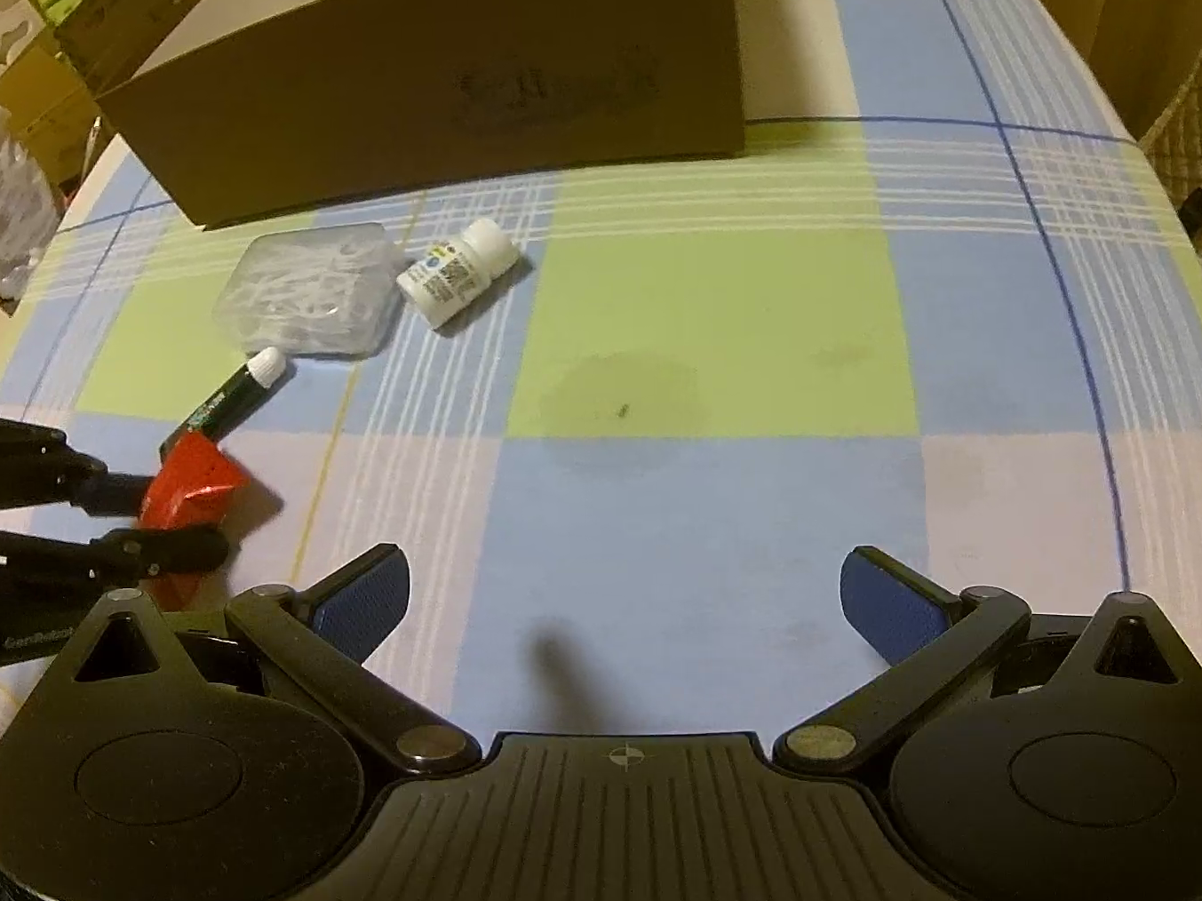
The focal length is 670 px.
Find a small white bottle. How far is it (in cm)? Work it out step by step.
Position in the image: (457, 272)
Opposite edges: (414, 306), (502, 231)
Size in pixels = √((502 − 414)² + (306 − 231)²) = 116 px
Physical size ≈ 4.9 cm
Distance from the camera = focal length × physical size ÷ size in pixels = 670 × 4.9 ÷ 116 = 28.3 cm
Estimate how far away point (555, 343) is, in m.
0.272
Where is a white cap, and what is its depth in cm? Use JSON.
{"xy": [481, 235], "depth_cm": 27.5}
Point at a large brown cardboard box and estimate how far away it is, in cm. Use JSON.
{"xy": [505, 47], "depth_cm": 25.5}
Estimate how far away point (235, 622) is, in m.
0.076
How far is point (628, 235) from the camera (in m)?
0.293
